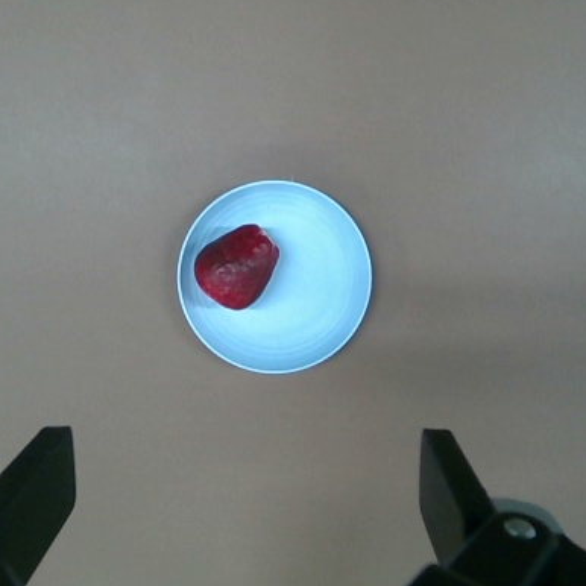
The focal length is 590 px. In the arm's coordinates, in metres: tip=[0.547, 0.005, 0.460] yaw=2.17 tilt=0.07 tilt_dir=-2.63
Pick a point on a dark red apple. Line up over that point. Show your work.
Dark red apple: pixel (234, 266)
Where the gripper would land: (273, 292)
Error right in the image ≈ -0.033 m
Error up in the image ≈ 0.033 m
Image right, in the arm's axes = (cos(yaw), sin(yaw)) = (cos(2.17), sin(2.17)) = (-0.564, 0.826)
Image up, in the arm's axes = (-sin(yaw), cos(yaw)) = (-0.826, -0.564)
Move = error right × image right + error up × image up = -0.033 × (-0.564, 0.826) + 0.033 × (-0.826, -0.564) = (-0.009, -0.046) m
Target = tip + move = (0.547, 0.005) + (-0.009, -0.046) = (0.538, -0.041) m
Distance to move = √((-0.009)² + (-0.046)²) = 0.047 m
Already lined up (within 0.02 m)? 0.047 ≥ 0.02, so no
